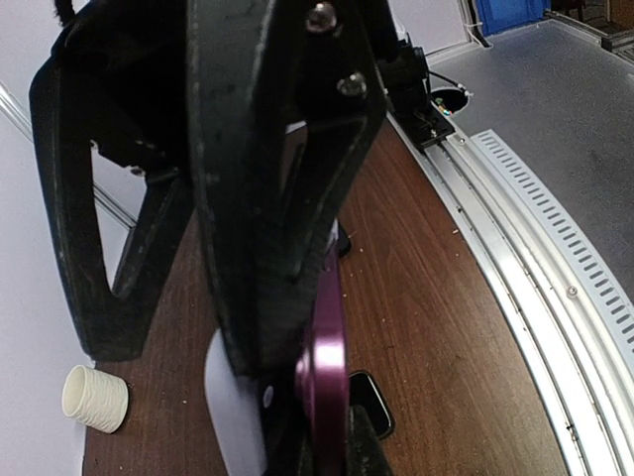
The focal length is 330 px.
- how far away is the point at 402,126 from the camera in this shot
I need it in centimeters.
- About 52 centimeters
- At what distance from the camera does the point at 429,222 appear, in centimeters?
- About 40 centimeters
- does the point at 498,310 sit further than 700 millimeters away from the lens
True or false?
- False
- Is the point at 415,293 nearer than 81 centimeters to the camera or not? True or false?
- True
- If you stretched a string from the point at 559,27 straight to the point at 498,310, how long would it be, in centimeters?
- About 73 centimeters
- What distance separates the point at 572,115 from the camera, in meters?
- About 0.39 meters
